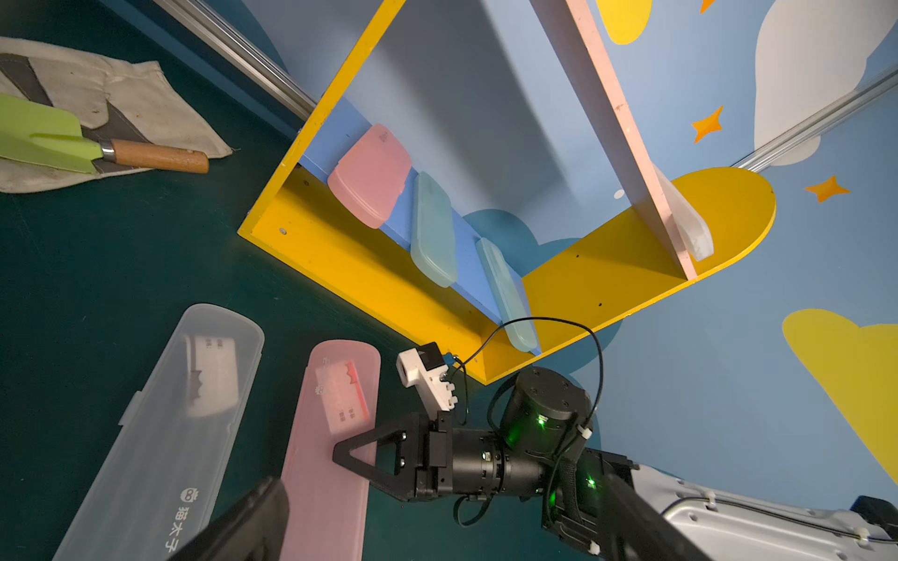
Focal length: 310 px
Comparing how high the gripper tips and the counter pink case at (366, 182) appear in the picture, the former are lower.
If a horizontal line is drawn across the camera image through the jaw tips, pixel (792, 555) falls below it.
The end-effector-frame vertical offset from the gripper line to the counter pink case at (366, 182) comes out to 44mm up.
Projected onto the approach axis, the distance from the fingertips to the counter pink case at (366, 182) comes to 312mm.
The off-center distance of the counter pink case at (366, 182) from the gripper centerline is 86mm to the left.
